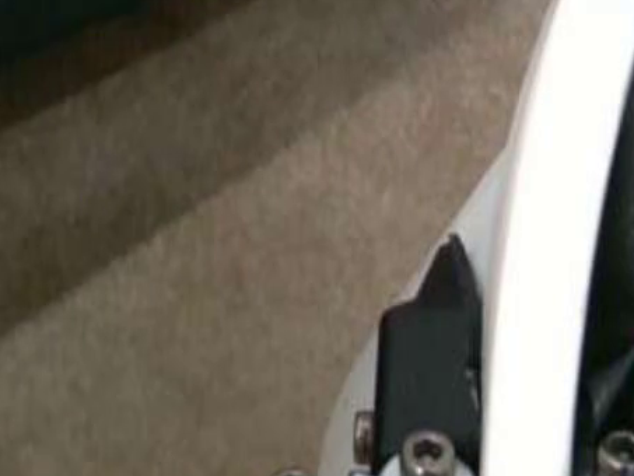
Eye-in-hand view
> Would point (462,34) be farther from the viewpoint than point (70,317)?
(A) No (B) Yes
B
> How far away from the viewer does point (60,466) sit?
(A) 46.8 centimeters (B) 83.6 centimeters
A
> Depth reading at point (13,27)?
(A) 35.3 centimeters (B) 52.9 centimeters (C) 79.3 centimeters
A
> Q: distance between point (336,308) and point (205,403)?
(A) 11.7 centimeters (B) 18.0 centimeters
A
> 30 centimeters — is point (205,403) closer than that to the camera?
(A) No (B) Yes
A
